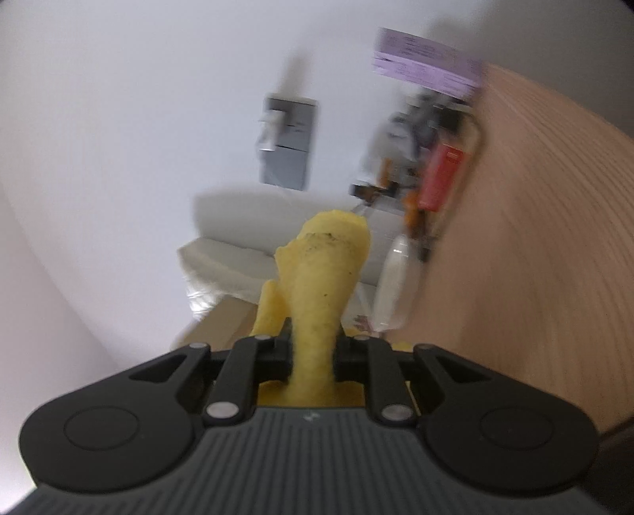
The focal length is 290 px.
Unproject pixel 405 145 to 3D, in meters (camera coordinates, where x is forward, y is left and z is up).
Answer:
(0.379, -0.131, 0.152)

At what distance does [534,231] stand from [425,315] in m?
0.176

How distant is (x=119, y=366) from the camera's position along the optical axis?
7.562 feet

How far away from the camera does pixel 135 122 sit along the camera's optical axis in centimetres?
54.3

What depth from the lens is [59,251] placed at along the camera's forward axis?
112.9 centimetres

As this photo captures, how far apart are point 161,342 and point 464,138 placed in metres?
1.597

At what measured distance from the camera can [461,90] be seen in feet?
0.865

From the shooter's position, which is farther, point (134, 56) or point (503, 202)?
point (134, 56)

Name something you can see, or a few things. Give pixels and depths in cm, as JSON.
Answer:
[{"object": "yellow cloth", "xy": [321, 285], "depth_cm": 11.0}]

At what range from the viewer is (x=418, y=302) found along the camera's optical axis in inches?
13.08

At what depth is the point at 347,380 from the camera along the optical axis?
8.7 centimetres

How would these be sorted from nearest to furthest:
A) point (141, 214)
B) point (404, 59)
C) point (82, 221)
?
point (404, 59) → point (141, 214) → point (82, 221)

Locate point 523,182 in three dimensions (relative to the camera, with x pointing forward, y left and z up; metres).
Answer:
(0.156, -0.140, 0.048)

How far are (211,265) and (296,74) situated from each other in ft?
1.465

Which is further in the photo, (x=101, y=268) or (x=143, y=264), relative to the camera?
(x=101, y=268)

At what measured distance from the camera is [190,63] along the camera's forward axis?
1.409 feet

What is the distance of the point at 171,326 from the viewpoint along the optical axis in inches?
47.41
